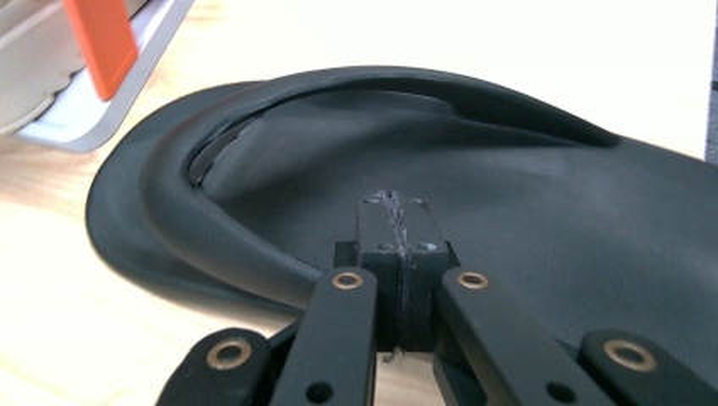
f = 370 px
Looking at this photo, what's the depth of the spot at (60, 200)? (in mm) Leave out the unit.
212
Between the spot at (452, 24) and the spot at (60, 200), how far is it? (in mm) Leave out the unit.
246
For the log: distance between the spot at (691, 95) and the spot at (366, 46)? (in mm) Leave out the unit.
156
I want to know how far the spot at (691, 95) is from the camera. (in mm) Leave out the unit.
161
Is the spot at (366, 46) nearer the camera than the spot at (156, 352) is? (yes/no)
no
